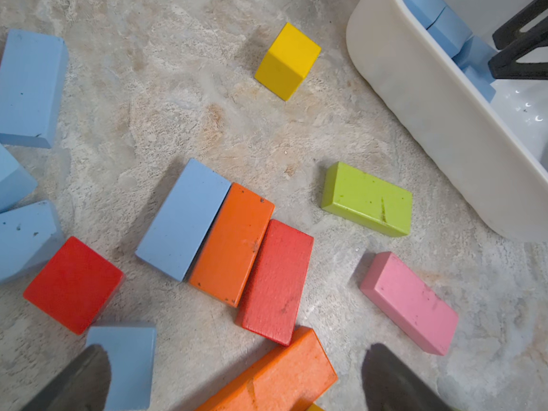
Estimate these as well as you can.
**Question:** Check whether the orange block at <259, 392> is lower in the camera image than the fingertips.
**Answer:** Yes

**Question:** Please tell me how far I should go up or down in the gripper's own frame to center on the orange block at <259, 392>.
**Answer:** Down by 7.3 cm

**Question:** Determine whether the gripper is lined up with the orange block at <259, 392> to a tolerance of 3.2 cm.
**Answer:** No

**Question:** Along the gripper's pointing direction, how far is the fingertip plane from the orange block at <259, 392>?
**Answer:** About 3.2 cm

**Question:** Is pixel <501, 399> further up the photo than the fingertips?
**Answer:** No

